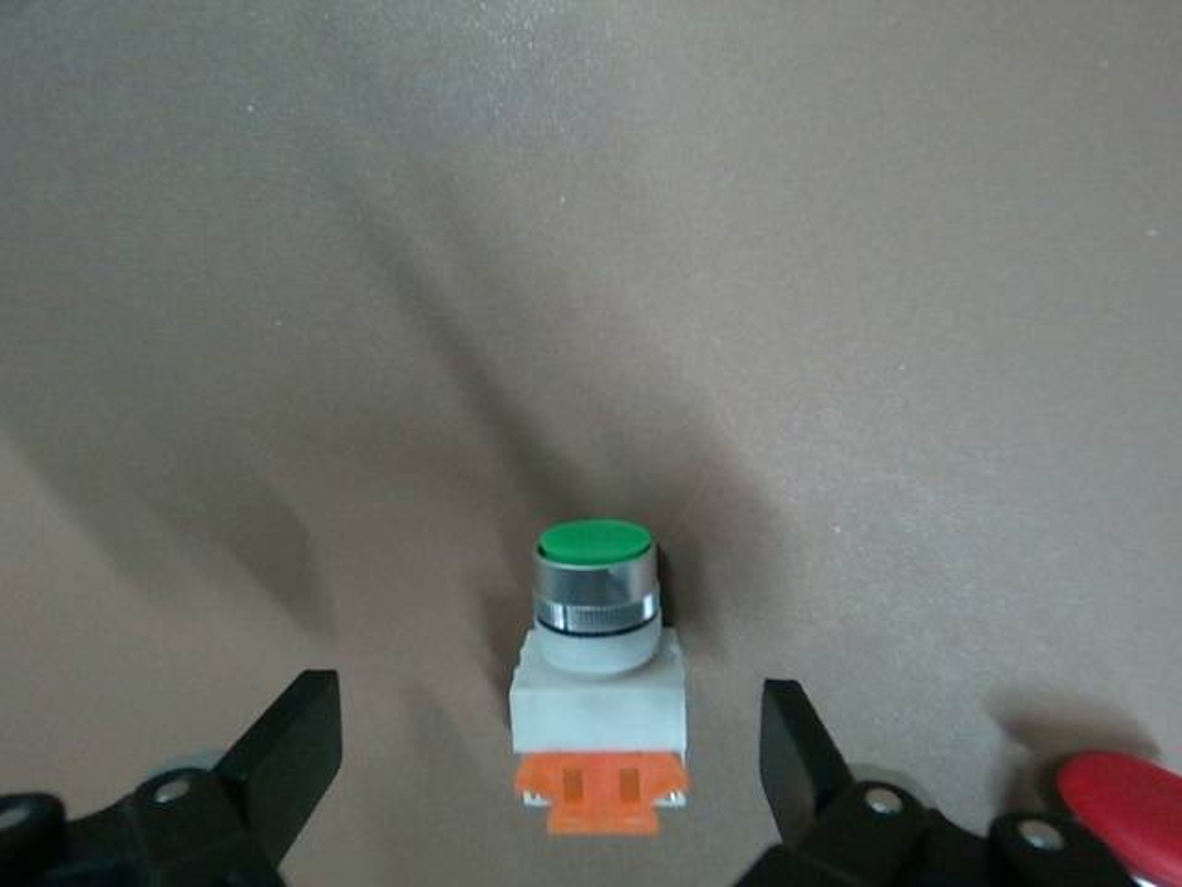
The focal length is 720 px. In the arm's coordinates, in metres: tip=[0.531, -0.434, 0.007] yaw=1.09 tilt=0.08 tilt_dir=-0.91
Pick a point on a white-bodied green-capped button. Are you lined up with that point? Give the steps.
White-bodied green-capped button: pixel (597, 693)
Going straight down, the gripper lands at: (551, 722)
Gap right in the picture ≈ 0.012 m
Gap up in the picture ≈ 0.016 m
Picture right, in the arm's axes = (cos(yaw), sin(yaw)) = (cos(1.09), sin(1.09)) = (0.462, 0.887)
Picture up, in the arm's axes = (-sin(yaw), cos(yaw)) = (-0.887, 0.462)
Move = gap right * picture right + gap up * picture up = 0.012 * (0.462, 0.887) + 0.016 * (-0.887, 0.462) = (-0.009, 0.018) m
Target = tip + move = (0.531, -0.434) + (-0.009, 0.018) = (0.522, -0.416) m
Distance to move = sqrt((-0.009)^2 + 0.018^2) = 0.02012 m
Lined up (within 0.02 m)? 0.02012 >= 0.02, so no
